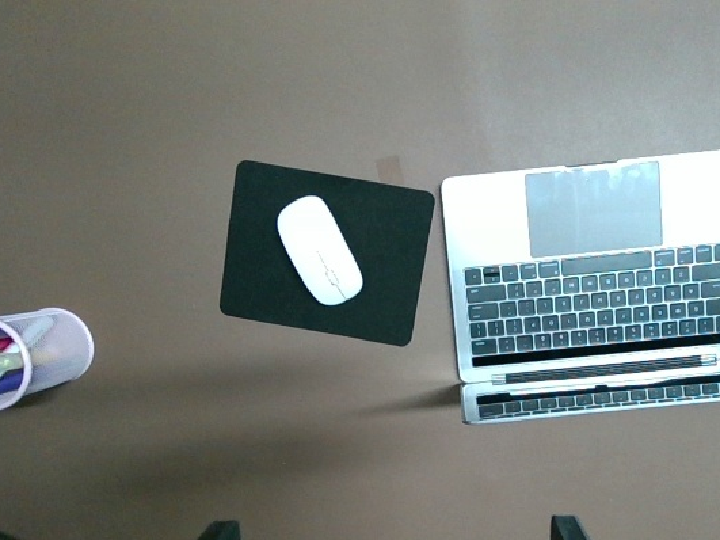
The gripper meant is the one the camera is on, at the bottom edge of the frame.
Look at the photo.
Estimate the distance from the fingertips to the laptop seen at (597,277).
43.2cm
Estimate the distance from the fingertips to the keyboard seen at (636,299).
44.7cm
